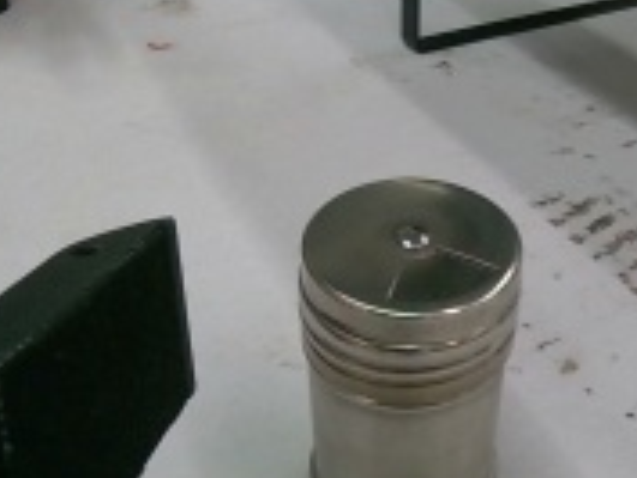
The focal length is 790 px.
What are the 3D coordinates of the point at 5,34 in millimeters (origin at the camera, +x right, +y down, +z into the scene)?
(-148, -100, 411)

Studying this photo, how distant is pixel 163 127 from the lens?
33.3 cm

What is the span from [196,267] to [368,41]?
183 mm

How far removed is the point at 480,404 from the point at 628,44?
0.996ft

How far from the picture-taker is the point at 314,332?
0.144 meters

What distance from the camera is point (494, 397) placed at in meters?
0.153

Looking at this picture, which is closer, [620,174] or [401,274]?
[401,274]

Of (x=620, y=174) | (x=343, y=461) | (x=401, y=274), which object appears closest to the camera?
(x=401, y=274)

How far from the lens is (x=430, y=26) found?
16.07 inches

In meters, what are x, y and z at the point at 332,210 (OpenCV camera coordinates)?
(0.003, -0.006, 0.153)

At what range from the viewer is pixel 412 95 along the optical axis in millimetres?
349

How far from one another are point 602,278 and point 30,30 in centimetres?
30.7

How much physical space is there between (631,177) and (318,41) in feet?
0.584

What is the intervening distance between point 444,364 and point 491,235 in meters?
0.026

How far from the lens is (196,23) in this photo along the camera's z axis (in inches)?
16.31

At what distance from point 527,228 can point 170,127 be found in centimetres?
15.2

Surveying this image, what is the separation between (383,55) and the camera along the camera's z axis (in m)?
0.380

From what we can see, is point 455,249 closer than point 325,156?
Yes

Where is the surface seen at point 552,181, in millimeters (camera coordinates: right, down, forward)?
(90, -22, 290)

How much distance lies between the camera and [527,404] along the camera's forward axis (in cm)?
21.0

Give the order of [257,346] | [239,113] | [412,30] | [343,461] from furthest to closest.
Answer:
[412,30] → [239,113] → [257,346] → [343,461]

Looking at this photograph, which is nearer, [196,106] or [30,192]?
[30,192]

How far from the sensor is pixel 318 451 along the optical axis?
169 mm
